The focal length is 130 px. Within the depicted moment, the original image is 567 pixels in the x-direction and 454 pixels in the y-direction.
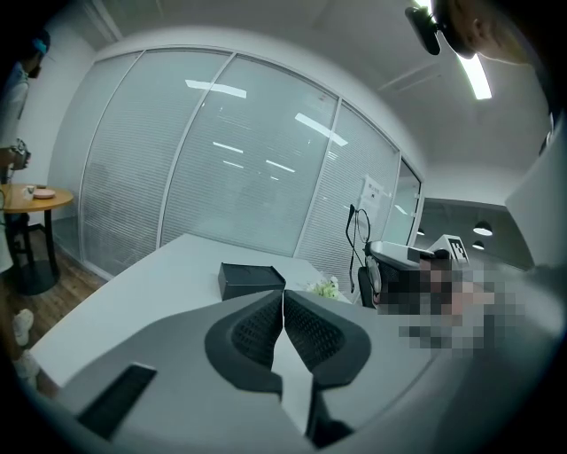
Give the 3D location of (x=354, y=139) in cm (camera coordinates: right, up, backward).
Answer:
(73.9, 91.5, -117.5)

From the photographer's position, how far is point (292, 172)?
3.435ft

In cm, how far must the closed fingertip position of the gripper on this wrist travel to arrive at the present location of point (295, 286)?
61.0

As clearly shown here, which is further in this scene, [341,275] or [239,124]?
[341,275]

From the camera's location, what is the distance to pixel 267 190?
101.4 cm

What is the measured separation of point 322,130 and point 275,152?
20.42 inches

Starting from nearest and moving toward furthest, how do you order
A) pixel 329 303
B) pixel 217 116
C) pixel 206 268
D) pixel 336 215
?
pixel 329 303 < pixel 206 268 < pixel 217 116 < pixel 336 215

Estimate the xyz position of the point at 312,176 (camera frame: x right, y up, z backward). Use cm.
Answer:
(23.8, 42.6, -110.0)

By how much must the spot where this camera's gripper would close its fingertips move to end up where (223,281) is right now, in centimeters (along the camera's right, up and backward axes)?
(-22.0, -13.9, -31.7)

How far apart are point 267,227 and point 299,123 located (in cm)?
93.3

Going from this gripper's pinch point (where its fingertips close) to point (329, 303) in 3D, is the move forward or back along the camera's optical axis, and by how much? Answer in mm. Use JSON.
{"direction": "back", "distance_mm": 31}

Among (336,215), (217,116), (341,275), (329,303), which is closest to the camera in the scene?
(329,303)

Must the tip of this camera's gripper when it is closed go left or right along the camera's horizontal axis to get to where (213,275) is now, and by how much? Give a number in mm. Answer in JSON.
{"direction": "left", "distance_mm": 318}

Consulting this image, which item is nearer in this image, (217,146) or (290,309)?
(290,309)

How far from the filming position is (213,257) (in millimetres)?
684

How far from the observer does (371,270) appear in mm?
178

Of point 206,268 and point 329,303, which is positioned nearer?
point 329,303

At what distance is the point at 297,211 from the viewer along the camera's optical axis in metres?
1.11

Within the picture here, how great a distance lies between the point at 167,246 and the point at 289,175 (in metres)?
0.96

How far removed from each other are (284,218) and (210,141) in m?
0.83

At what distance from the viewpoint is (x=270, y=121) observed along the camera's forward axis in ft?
3.02

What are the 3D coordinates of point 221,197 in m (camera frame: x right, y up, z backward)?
(-0.460, 0.215, -0.925)

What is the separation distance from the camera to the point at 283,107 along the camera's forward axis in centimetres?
92.4

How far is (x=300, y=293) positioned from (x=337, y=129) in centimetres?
149.9

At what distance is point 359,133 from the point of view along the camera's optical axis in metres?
1.18

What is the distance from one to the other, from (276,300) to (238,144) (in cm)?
109.8

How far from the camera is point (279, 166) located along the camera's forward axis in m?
1.01
